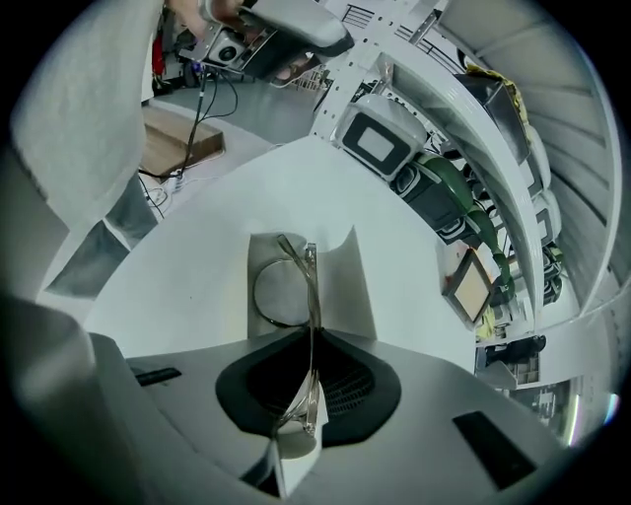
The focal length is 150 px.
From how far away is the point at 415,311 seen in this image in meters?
0.177

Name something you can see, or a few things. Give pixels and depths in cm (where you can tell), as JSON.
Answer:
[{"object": "open pale glasses case", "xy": [346, 286]}, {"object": "screen", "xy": [375, 142], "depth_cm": 45.1}, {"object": "white table", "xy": [197, 257]}]

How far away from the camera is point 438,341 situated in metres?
0.171

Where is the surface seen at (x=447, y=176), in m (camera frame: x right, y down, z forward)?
(0.447, -0.258, 0.377)

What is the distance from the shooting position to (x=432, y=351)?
160mm

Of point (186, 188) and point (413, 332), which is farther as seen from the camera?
point (186, 188)

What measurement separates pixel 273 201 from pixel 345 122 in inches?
20.41

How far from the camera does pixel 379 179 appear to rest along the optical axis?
0.551 m

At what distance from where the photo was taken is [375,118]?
1.272ft

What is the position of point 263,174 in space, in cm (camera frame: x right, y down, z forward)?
(-6.7, -10.0, 17.3)

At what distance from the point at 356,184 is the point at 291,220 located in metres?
0.160

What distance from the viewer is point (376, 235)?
0.208 metres

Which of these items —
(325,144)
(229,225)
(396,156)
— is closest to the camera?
(229,225)

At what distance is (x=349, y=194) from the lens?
225 millimetres

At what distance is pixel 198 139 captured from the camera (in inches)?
34.58

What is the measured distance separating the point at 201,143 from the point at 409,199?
154.9 centimetres

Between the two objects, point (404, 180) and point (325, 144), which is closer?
point (325, 144)

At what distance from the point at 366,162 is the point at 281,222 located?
55.0 cm
